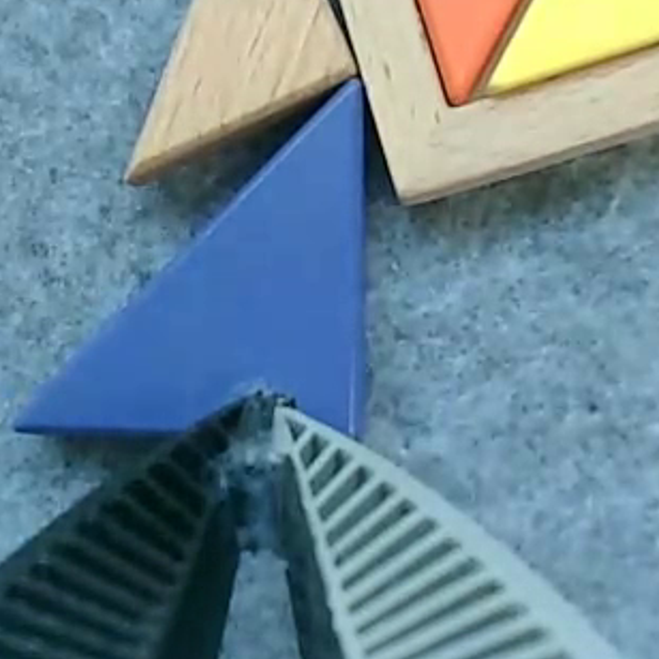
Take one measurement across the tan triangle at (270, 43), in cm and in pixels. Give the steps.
Real size ≈ 2.3 cm
Edge pixels: (188, 12), (352, 75)
Apparent size = √((352 - 188)² + (75 - 12)²) = 176 px
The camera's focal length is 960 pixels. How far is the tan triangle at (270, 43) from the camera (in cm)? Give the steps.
Depth = focal length × real size / apparent size = 960 × 2.3 / 176 = 12.5 cm
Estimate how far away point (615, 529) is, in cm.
12.4
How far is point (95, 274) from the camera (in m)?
0.136
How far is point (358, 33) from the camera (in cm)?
12.4
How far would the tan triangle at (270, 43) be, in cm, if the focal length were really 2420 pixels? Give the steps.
Depth = focal length × real size / apparent size = 2420 × 2.3 / 176 = 31.6 cm
